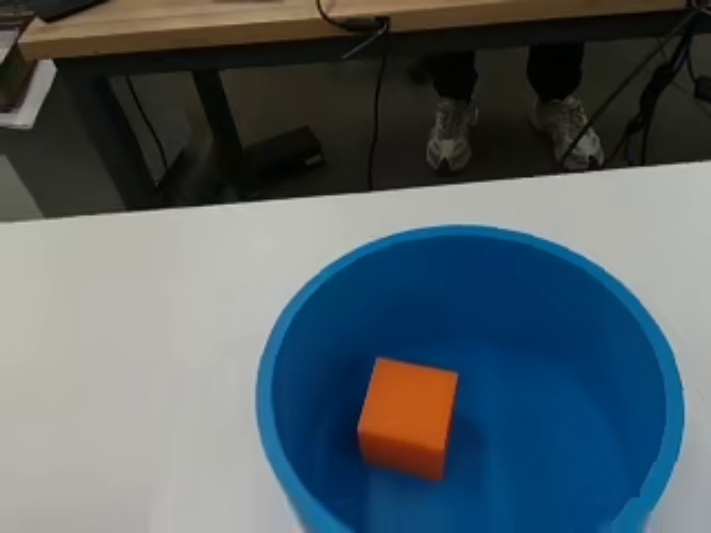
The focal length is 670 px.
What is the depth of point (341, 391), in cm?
36.6
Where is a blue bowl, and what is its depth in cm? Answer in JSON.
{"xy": [569, 423], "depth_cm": 34.7}
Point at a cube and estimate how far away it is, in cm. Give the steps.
Position in the image: (405, 416)
Opposite edges: (397, 470), (416, 365)
Apparent size = √((416 − 397)² + (470 − 365)²) = 107 px
Real size ≈ 5.5 cm
Distance from the camera = focal length × real size / apparent size = 670 × 5.5 / 107 = 34.4 cm
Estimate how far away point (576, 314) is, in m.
0.32
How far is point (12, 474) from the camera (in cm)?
38.2
